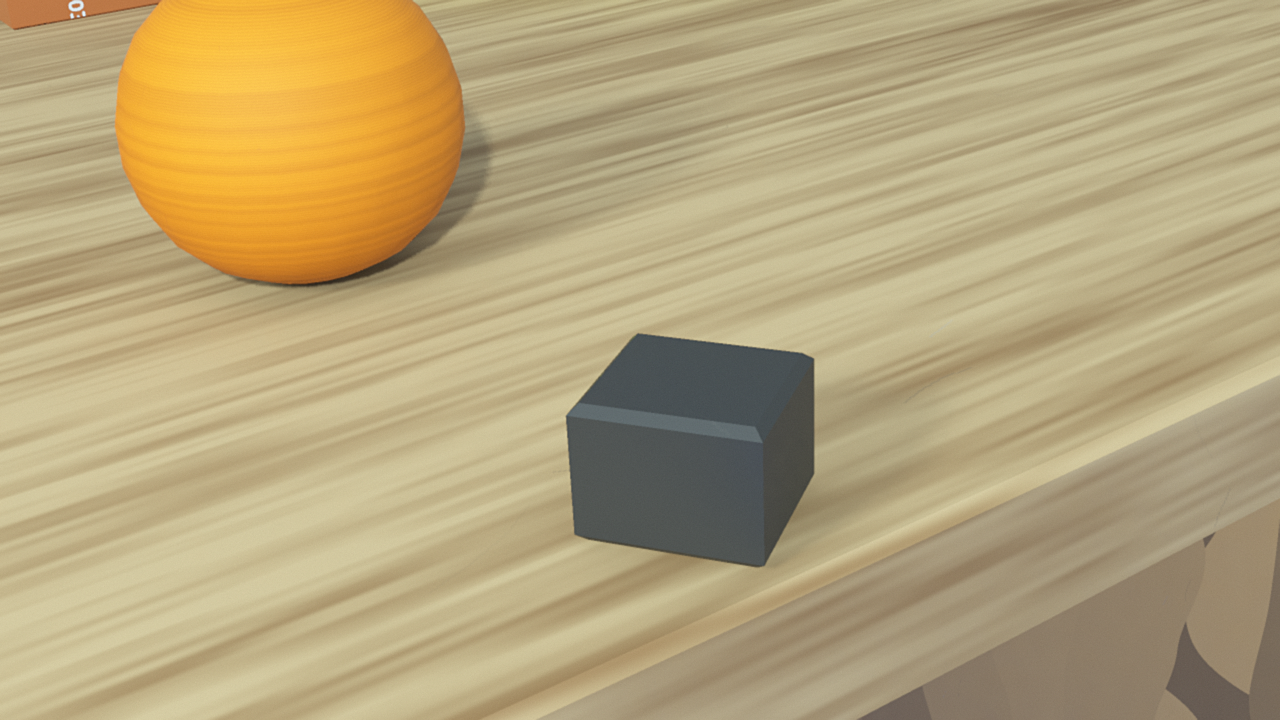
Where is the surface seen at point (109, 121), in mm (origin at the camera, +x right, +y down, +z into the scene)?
(-137, -61, 427)

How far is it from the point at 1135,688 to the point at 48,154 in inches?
26.31

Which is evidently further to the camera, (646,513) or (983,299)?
(983,299)

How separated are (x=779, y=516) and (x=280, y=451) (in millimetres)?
84

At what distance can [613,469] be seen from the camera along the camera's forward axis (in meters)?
0.23

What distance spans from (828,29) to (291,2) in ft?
0.71

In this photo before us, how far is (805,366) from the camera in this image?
236mm

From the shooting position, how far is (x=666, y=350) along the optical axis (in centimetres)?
24.0

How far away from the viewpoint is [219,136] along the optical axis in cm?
28.9

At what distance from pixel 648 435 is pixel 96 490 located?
0.09 metres

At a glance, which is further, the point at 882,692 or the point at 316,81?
the point at 316,81

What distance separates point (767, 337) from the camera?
0.964ft

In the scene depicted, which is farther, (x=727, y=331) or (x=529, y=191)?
(x=529, y=191)

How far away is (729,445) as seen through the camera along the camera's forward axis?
0.22 m

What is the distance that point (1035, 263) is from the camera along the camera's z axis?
31.8 centimetres

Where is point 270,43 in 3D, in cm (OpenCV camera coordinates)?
(-6.4, -5.5, 28.9)

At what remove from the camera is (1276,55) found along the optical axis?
1.420ft
